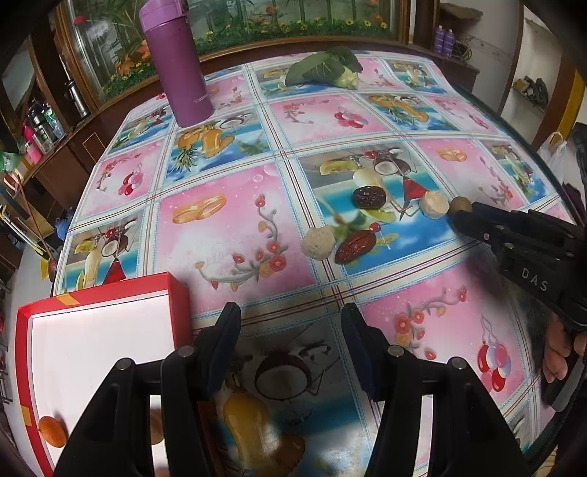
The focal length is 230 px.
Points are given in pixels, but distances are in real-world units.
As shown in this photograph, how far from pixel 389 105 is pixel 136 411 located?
40.7 centimetres

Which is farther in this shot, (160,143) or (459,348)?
(160,143)

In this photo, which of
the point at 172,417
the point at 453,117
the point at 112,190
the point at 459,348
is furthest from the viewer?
the point at 453,117

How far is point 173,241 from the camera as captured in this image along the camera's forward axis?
0.177 metres

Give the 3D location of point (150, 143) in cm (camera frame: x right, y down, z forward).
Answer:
(-21.9, -16.4, 27.6)

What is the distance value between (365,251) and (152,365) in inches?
5.54

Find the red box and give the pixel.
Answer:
(99, 352)

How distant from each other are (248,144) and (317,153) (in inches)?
3.13

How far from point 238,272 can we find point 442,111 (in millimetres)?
405

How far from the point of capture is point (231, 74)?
0.342m

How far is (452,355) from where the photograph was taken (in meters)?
0.111

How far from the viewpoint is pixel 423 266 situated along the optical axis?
0.146 meters

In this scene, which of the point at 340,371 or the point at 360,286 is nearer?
the point at 340,371

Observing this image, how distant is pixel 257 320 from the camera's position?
13.9 centimetres

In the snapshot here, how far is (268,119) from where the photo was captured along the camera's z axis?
263 mm

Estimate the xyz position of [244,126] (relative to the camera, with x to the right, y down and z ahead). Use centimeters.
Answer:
(-6.0, -15.6, 25.8)

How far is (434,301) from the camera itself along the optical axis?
0.435 ft

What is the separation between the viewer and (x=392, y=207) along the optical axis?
17.4 cm
